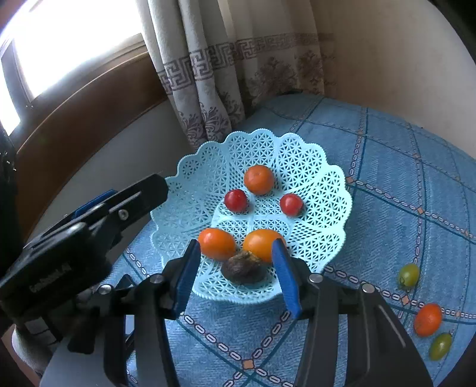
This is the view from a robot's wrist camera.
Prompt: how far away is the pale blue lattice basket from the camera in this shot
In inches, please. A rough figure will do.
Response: 7 inches

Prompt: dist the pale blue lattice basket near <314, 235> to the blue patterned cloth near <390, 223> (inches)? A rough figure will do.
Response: 5 inches

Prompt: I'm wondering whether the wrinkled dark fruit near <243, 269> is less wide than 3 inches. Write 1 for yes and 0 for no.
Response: 1

